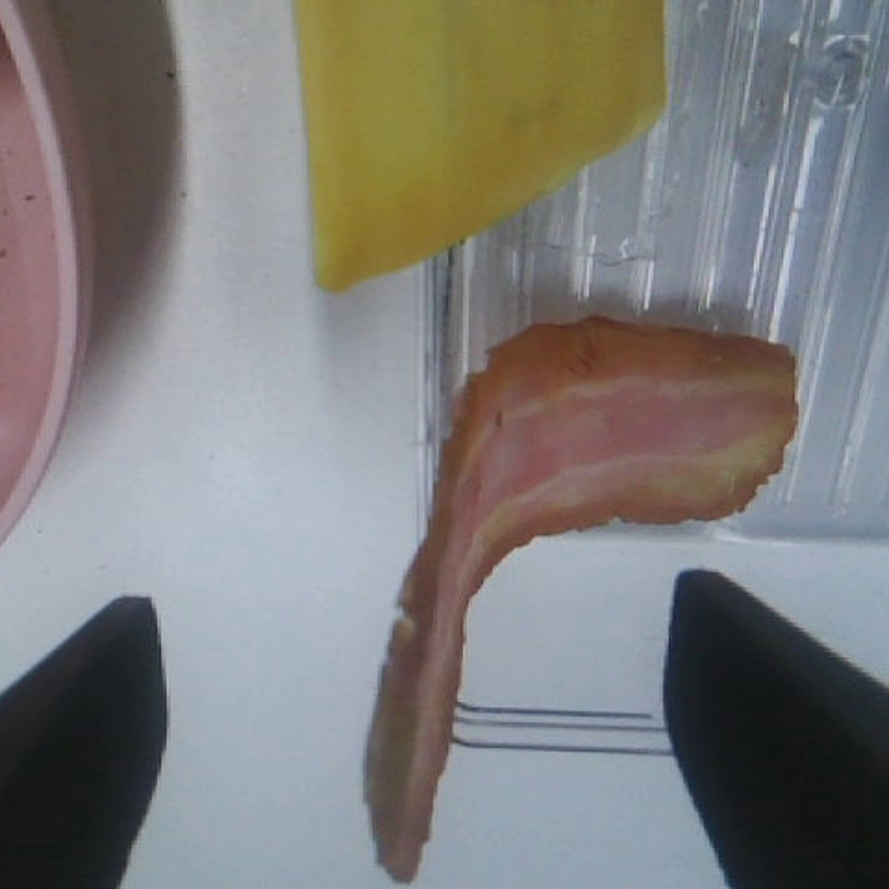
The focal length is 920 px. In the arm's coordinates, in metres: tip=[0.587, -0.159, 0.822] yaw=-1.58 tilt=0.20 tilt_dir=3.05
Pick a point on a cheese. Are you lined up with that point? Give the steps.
Cheese: pixel (473, 112)
Spot straight below the gripper: (398, 356)
Offset right in the picture ≈ 0.007 m
Offset up in the picture ≈ 0.062 m
Picture right, in the arm's axes = (cos(yaw), sin(yaw)) = (cos(-1.58), sin(-1.58)) = (-0.009, -1.000)
Picture up, in the arm's axes = (-sin(yaw), cos(yaw)) = (1.000, -0.009)
Move = offset right · picture right + offset up · picture up = 0.007 · (-0.009, -1.000) + 0.062 · (1.000, -0.009) = (0.062, -0.008) m
Target = tip + move = (0.587, -0.159) + (0.062, -0.008) = (0.649, -0.167) m
Length of the move = √(0.062² + (-0.008)²) = 0.063 m
Lined up (within 0.02 m)? 0.063 ≥ 0.02, so no
